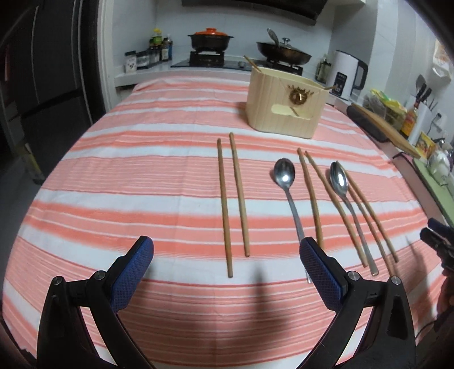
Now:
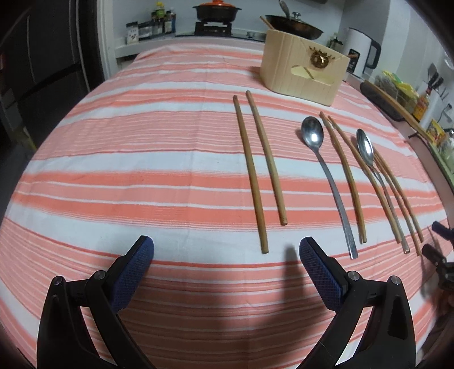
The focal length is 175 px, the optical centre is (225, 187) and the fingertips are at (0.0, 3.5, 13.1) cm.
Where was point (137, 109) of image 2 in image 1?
[134, 152]
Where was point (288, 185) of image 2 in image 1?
[255, 223]
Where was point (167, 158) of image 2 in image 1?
[159, 202]
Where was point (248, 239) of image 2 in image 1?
[219, 266]
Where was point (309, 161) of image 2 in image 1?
[278, 200]
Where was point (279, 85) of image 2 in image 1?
[261, 123]
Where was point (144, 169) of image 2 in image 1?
[142, 210]
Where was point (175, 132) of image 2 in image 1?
[166, 177]
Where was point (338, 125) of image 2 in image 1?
[314, 159]
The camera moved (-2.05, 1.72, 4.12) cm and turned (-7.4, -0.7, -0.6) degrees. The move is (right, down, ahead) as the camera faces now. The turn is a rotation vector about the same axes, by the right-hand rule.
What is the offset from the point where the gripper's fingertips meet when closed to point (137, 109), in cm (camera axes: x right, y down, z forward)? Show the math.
Same point in image 1: (134, 152)
Lens distortion: too large to triangulate
Estimated depth ≈ 20.1 cm
Right of the camera ≈ -12.1 cm
Down from the camera ≈ -10.7 cm
From the fingertips = (right, down, depth) − fingertips = (-12.1, -10.7, 20.1) − (0.0, 3.5, 13.1) = (-12.1, -14.2, 7.0) cm
Between the fingers? no
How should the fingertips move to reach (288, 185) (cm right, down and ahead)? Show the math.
Same point in image 1: (255, 223)
Lens distortion: small
Corrected for the turn = (255, 223) rotated by (7.4, 0.7, 0.6) degrees = (256, 200)
Parallax in x = 256 − 288 = -32 px
Pixels from centre = 256 − 225 = 31 px
Depth = (focal length × move right − pixels from centre × move ahead) / parallax = (175 × (-2.05) − 31 × 4.12) / (-32) = (-358.75 − 127.72) / (-32) = -486.47 / (-32) = 15.2 cm
Right of the camera ≈ 5.7 cm
Down from the camera ≈ -0.2 cm
From the fingertips = (right, down, depth) − fingertips = (5.7, -0.2, 15.2) − (0.0, 3.5, 13.1) = (5.7, -3.7, 2.1) cm
Between the fingers? no
